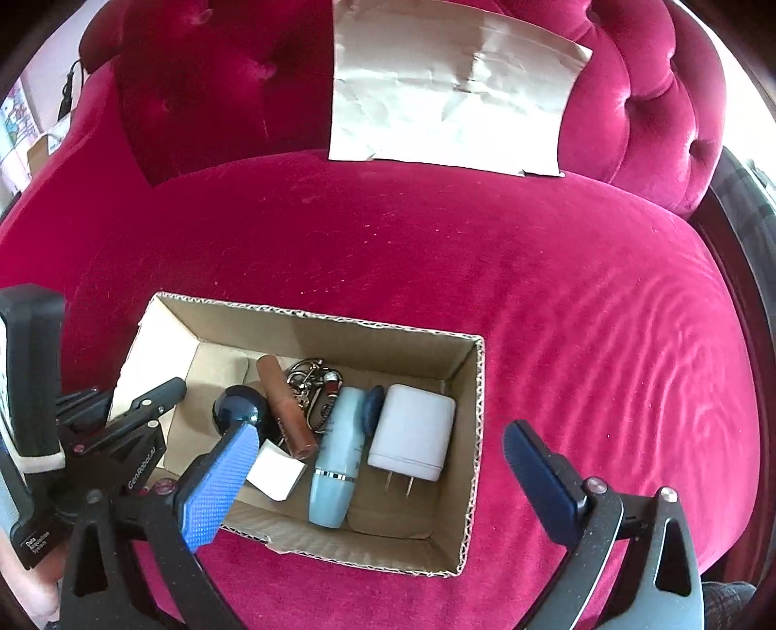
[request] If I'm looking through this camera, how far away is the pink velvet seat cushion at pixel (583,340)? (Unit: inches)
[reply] In camera coordinates, the pink velvet seat cushion at pixel (583,340) has a depth of 8.4 inches.
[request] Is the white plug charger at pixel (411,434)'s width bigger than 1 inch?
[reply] yes
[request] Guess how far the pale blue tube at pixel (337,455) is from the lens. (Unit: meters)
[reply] The pale blue tube at pixel (337,455) appears at a camera distance of 0.159 meters.
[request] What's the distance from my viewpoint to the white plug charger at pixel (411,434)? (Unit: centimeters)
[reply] The camera is separated from the white plug charger at pixel (411,434) by 15.9 centimeters.
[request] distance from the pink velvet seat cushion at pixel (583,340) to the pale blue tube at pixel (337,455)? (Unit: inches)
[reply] The actual distance between the pink velvet seat cushion at pixel (583,340) and the pale blue tube at pixel (337,455) is close to 8.5 inches.
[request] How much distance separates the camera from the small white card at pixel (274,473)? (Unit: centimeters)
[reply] The small white card at pixel (274,473) has a depth from the camera of 15.1 centimeters.
